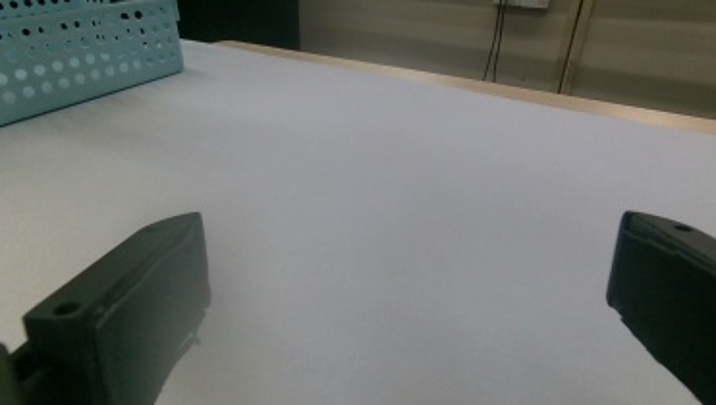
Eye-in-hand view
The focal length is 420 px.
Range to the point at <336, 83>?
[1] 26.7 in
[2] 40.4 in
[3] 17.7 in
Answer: [3]
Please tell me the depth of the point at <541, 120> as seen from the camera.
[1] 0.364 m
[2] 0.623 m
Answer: [1]
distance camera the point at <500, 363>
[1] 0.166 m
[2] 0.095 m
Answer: [1]
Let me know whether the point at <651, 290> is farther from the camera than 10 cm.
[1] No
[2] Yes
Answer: [1]
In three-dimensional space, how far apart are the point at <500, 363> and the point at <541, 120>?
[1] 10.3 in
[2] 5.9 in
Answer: [1]
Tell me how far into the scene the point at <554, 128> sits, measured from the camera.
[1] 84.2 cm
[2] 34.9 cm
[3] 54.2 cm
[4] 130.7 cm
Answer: [2]
